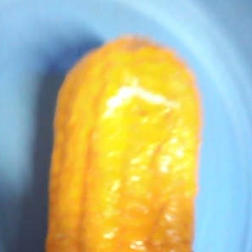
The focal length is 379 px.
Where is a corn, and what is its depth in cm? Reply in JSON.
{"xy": [120, 223], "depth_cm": 10.4}
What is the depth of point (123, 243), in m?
0.10
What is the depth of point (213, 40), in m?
0.18
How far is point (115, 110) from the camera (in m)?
0.11
